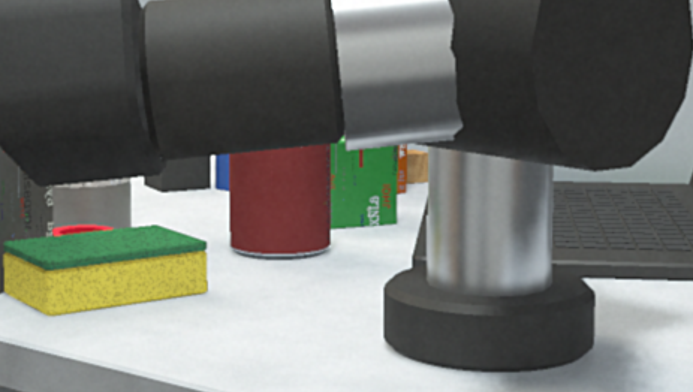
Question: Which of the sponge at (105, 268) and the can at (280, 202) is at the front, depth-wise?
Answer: The sponge

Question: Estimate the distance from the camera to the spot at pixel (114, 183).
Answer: 41.5 inches

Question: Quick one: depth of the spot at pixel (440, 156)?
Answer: 28.8 inches

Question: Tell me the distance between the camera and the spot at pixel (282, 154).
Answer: 37.8 inches

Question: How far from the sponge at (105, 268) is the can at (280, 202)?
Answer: 6.8 inches

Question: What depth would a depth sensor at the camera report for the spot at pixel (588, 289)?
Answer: 29.4 inches

